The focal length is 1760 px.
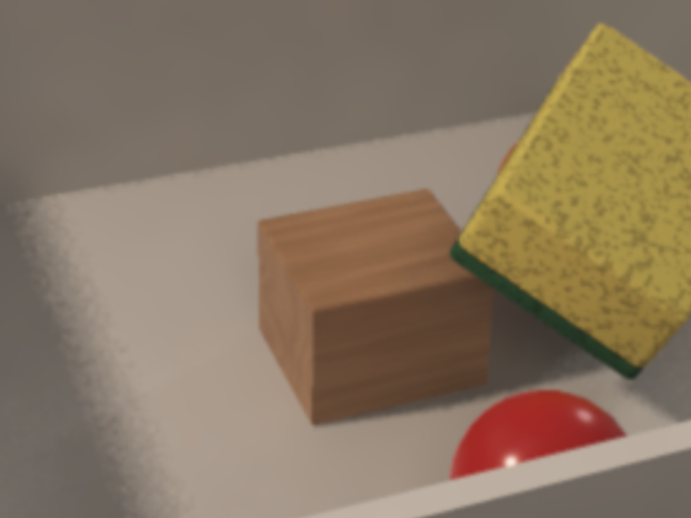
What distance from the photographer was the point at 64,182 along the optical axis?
71.4 cm

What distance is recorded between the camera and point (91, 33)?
0.682 metres

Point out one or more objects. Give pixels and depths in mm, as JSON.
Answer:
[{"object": "sponge", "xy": [614, 202], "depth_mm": 559}, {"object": "block", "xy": [370, 305], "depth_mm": 577}]

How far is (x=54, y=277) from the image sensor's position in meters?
0.667

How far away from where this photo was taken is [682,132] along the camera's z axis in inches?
23.53
